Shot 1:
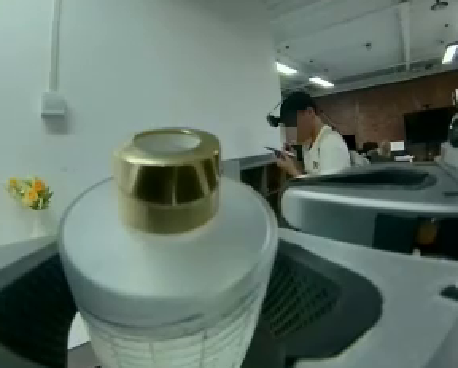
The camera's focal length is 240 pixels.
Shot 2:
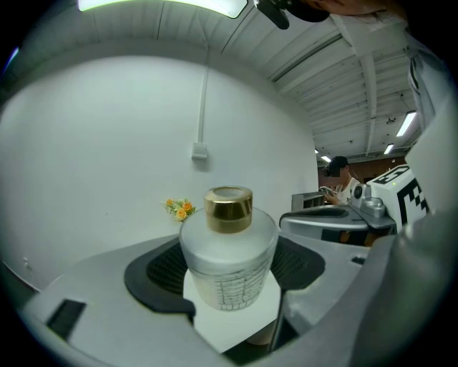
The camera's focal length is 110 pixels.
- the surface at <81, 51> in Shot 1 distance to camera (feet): 2.5
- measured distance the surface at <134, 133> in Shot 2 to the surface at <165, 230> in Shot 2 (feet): 1.8
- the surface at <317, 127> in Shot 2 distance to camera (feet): 6.7
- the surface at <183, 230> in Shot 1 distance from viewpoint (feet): 0.2
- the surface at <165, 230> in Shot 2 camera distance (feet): 1.6
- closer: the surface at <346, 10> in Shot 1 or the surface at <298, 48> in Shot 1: surface at <346, 10> in Shot 1
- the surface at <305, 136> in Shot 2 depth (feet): 4.4
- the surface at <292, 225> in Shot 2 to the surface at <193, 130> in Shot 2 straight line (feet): 2.2
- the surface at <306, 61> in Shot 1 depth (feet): 13.6
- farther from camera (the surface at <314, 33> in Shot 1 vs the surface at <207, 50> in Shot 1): surface at <314, 33> in Shot 1
